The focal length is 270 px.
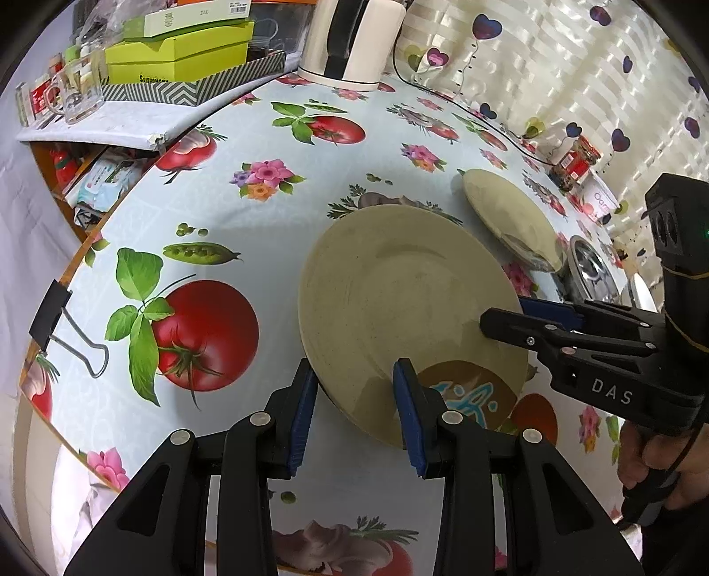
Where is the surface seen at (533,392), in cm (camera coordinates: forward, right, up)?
(17.5, 14.6, -7.6)

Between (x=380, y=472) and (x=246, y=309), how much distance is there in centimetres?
12.0

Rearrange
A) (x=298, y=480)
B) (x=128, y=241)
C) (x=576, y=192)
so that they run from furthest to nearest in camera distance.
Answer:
(x=576, y=192) → (x=128, y=241) → (x=298, y=480)

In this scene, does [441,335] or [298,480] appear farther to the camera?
[441,335]

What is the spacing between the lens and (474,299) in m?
0.17

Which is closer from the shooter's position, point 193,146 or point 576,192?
point 193,146

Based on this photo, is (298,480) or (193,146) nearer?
(298,480)

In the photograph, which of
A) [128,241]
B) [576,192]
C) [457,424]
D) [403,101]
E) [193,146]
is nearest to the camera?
[457,424]

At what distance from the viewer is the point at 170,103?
23.3 cm

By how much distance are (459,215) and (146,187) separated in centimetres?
28.9

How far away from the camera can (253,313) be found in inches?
5.94

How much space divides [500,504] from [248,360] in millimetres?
193

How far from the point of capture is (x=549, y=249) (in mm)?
250

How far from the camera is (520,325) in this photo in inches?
5.12

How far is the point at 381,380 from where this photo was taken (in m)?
0.12

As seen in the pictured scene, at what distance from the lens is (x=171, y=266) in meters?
0.15

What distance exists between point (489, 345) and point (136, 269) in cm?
23.6

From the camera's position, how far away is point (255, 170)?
0.20m

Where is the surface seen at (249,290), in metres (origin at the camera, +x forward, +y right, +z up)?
(0.157, -0.062, 0.005)

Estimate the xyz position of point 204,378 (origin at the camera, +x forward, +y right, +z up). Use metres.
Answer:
(0.127, -0.079, -0.043)

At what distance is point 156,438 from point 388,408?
125 mm

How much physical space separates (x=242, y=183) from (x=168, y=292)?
0.11 m

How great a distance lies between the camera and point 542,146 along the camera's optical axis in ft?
1.58
